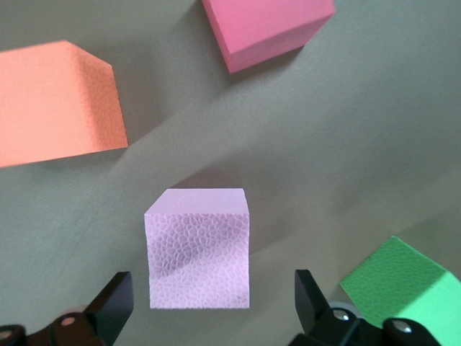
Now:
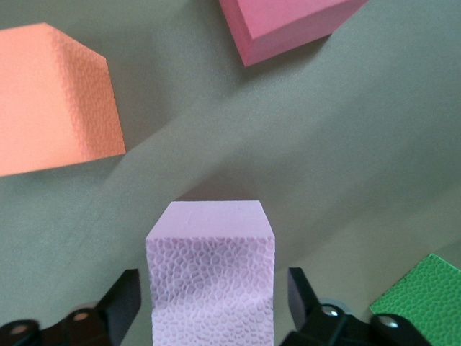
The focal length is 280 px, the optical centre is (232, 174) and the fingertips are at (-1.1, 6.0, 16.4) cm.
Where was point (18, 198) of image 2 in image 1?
[35, 185]
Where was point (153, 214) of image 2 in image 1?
[151, 199]
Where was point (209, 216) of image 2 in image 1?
[198, 199]
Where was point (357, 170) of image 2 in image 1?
[327, 162]
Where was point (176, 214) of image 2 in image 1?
[170, 198]
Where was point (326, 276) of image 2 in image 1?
[302, 255]
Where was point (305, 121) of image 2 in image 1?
[282, 120]
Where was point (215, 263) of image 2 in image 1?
[200, 234]
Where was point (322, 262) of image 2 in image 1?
[298, 242]
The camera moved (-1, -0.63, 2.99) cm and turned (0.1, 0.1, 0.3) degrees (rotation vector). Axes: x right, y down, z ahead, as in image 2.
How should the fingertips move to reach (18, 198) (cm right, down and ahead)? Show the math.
Same point in image 1: (35, 185)
Lens distortion: small
Without the rotation = (35, 185) rotated by (-0.1, -0.1, -0.3) degrees = (34, 187)
Disparity in x = 34 - 18 = 16 px
Pixels from centre = 34 - 232 = -198 px
Depth = (focal length × move right - pixels from centre × move ahead) / disparity = (280 × (-1) - (-198) × 2.99) / 16 = (-280 - (-592.02)) / 16 = 312.02 / 16 = 19.5 cm
Right of the camera ≈ -15.1 cm
Down from the camera ≈ 1.7 cm
From the fingertips = (right, down, depth) - fingertips = (-15.1, 1.7, 19.5) - (-1.1, 6.0, 16.4) = (-14.0, -4.3, 3.1) cm
Between the fingers? no
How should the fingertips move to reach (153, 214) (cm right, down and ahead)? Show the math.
Same point in image 1: (151, 199)
Lens distortion: small
Without the rotation = (151, 199) rotated by (-0.1, -0.1, -0.3) degrees = (151, 200)
Disparity in y = 200 - 214 = -14 px
Pixels from centre = 200 - 174 = 26 px
Depth = (focal length × move down - pixels from centre × move ahead) / disparity = (280 × (-0.63) - 26 × 2.99) / (-14) = (-176.4 - 77.74) / (-14) = -254.14 / (-14) = 18.2 cm
Right of the camera = (x - centre x) × depth / focal length = (153 - 232) × 18.2 / 280 = -5.1 cm
Down from the camera = (y - centre y) × depth / focal length = (214 - 174) × 18.2 / 280 = 2.6 cm
From the fingertips = (right, down, depth) - fingertips = (-5.1, 2.6, 18.2) - (-1.1, 6.0, 16.4) = (-4.0, -3.4, 1.8) cm
Between the fingers? no
